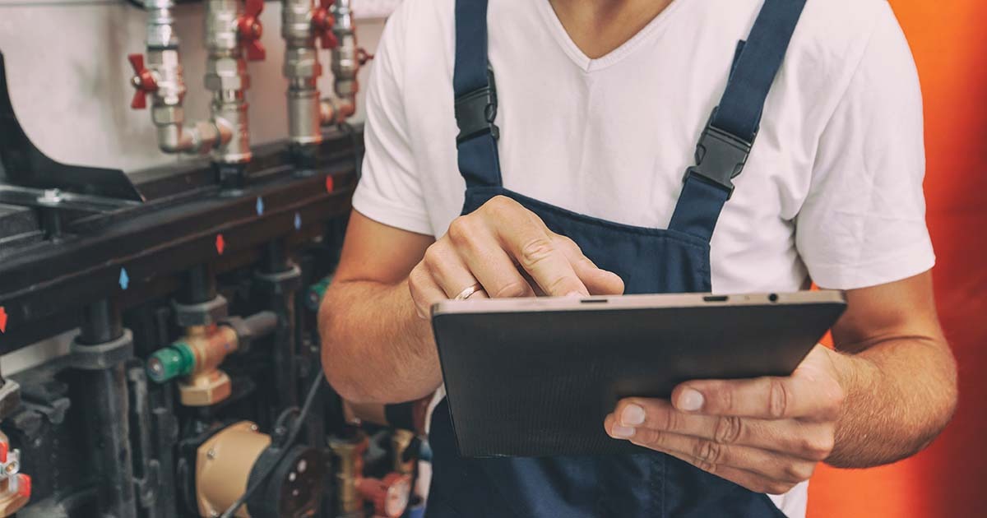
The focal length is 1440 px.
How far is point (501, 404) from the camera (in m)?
0.881
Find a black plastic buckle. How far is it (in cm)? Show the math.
Position in the image: (720, 157)
Edges: (715, 112), (726, 198)
Apparent size = √((726 - 715)² + (198 - 112)²) = 87 px
Real size ≈ 6.0 cm
Distance from the camera = focal length · real size / apparent size = 1440 · 6.0 / 87 = 99.3 cm
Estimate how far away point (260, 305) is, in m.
1.512
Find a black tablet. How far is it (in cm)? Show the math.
Position in the image: (604, 359)
Edges: (447, 389), (841, 312)
Apparent size = √((841 - 447)² + (389 - 312)²) = 401 px
Real size ≈ 22.9 cm
Distance from the camera = focal length · real size / apparent size = 1440 · 22.9 / 401 = 82.2 cm
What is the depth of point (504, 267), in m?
0.882
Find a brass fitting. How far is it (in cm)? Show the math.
Position in the image: (196, 364)
Edges: (158, 381), (235, 330)
Apparent size = √((235 - 158)² + (381 - 330)²) = 92 px
Real size ≈ 8.7 cm
Distance from the camera = focal length · real size / apparent size = 1440 · 8.7 / 92 = 136.2 cm
